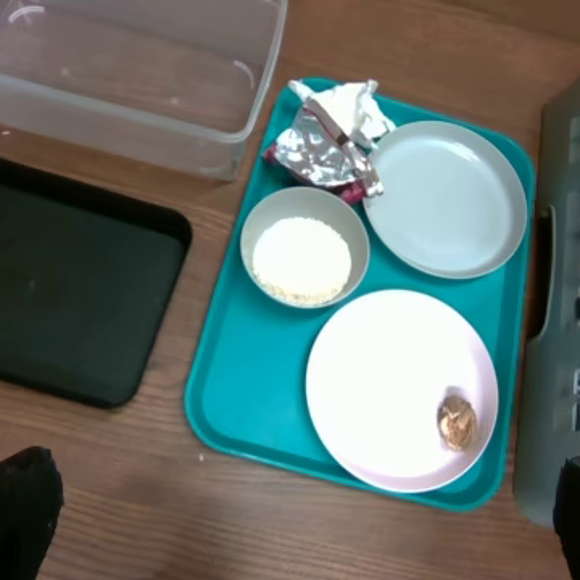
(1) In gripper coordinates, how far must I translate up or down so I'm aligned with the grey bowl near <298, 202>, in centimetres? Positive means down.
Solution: 7.6
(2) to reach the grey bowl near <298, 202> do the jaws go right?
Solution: nope
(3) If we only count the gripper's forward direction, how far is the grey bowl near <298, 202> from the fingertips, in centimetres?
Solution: 43.0
